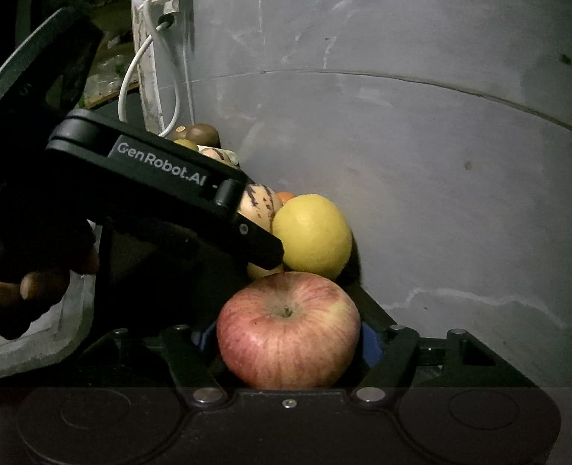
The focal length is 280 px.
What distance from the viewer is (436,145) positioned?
11.4cm

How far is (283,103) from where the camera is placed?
0.242 m

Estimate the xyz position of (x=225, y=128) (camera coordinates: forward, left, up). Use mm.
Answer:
(442, 103, 177)

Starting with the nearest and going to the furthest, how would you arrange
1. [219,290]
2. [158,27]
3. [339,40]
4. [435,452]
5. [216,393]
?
1. [435,452]
2. [216,393]
3. [339,40]
4. [219,290]
5. [158,27]

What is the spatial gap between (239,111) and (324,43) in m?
0.216

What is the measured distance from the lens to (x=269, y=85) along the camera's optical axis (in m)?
0.255

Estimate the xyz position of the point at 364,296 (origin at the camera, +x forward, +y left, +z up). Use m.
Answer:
(0.195, -0.057, -0.046)

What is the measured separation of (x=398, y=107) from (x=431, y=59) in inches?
1.38

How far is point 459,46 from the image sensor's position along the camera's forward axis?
0.261 ft

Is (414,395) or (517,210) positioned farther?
(517,210)

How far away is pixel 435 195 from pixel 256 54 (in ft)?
0.812

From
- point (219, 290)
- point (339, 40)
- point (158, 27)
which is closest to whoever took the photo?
point (339, 40)

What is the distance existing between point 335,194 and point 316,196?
0.099 feet

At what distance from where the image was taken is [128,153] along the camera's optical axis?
0.079m

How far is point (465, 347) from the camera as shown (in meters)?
0.075

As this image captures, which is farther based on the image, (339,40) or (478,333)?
(339,40)

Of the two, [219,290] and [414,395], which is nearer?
[414,395]

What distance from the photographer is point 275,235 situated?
0.600 ft

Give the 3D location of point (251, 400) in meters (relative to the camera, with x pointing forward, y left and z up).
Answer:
(0.051, 0.008, -0.036)

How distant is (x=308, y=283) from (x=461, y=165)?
8.7 centimetres

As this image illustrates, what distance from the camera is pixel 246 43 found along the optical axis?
27.3 centimetres

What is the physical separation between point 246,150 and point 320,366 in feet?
1.086

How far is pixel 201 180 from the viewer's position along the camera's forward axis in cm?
8.9
